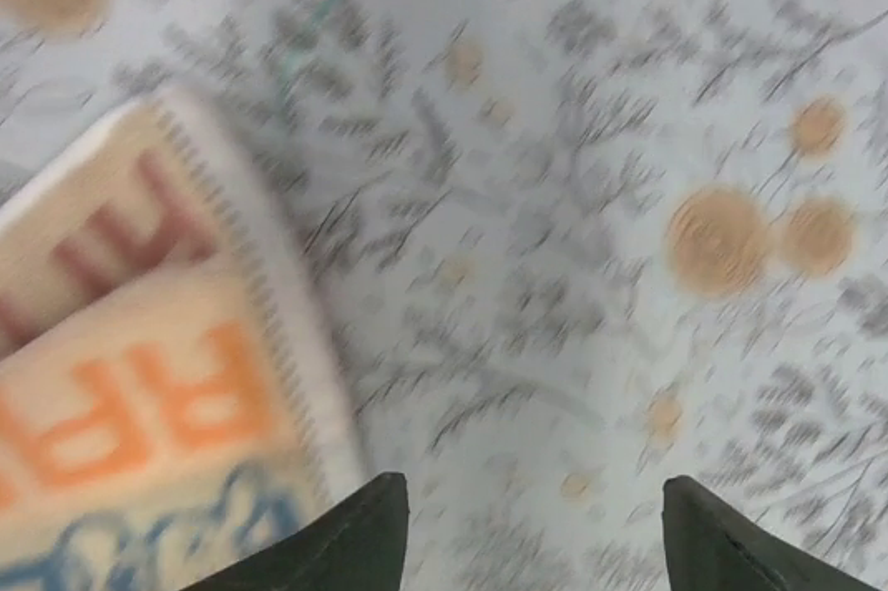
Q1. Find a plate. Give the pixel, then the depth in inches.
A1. I don't see the plate anywhere in the frame.

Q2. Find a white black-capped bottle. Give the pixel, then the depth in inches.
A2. I don't see the white black-capped bottle anywhere in the frame.

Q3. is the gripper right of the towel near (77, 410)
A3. Yes

